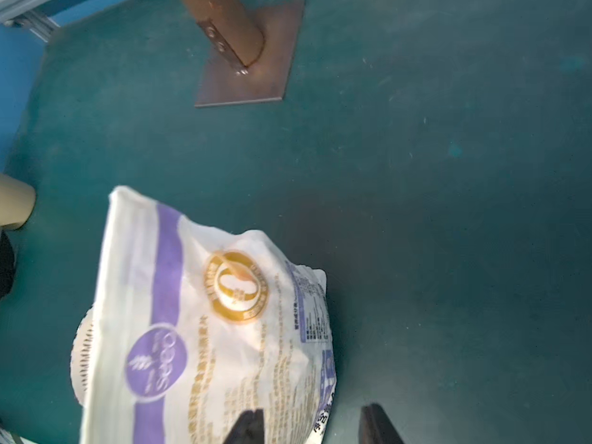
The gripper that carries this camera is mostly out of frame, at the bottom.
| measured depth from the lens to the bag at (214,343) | 16 centimetres. |
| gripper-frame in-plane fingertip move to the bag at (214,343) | Left: 4 centimetres and down: 2 centimetres. |
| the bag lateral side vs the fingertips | Left. |
